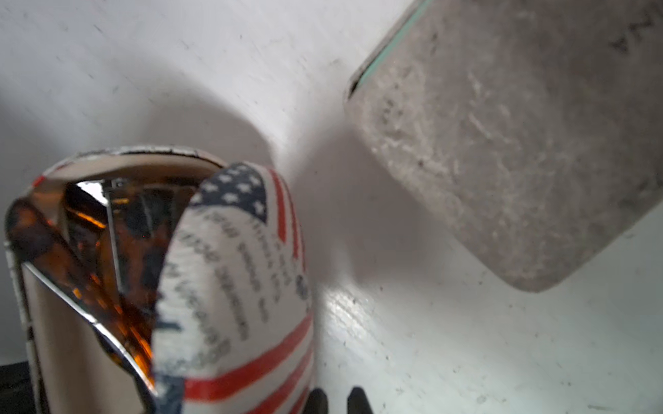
Could you estimate how much farther the spot at pixel 604,299 is from the camera than the spot at pixel 394,122? Answer: about 4.4 cm
How far off is the spot at pixel 541,241 from whoever took this picture? Answer: about 7.8 cm
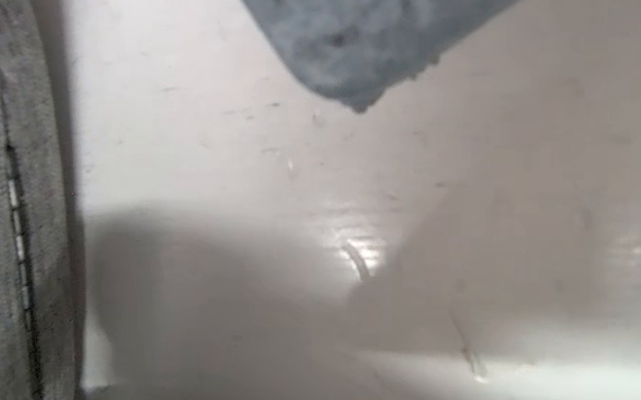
How far off is the spot at pixel 116,112 from whoever took this picture? Answer: about 10.6 cm
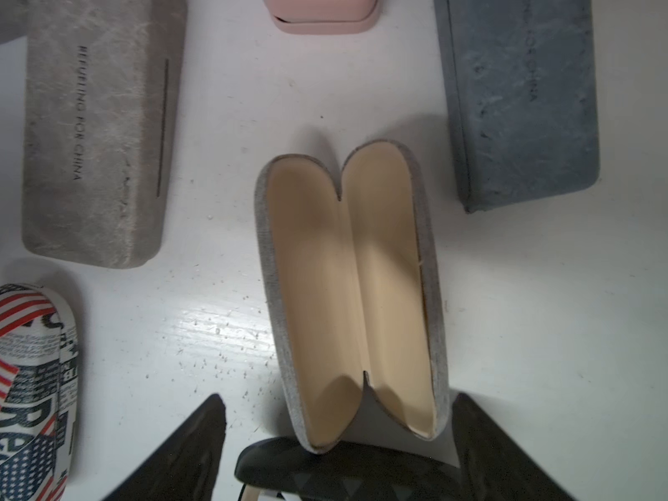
How far off is the spot at pixel 36,449 from whoever took this picture? Answer: about 17.9 cm
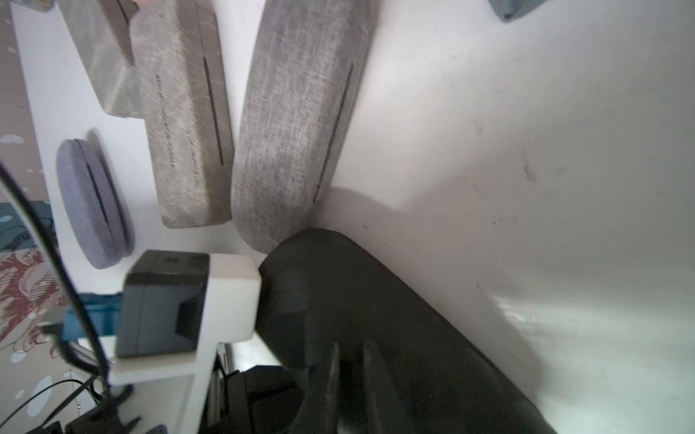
How far off is the spot at pixel 388,31 from whoever took this picture? Answer: about 13.3 cm
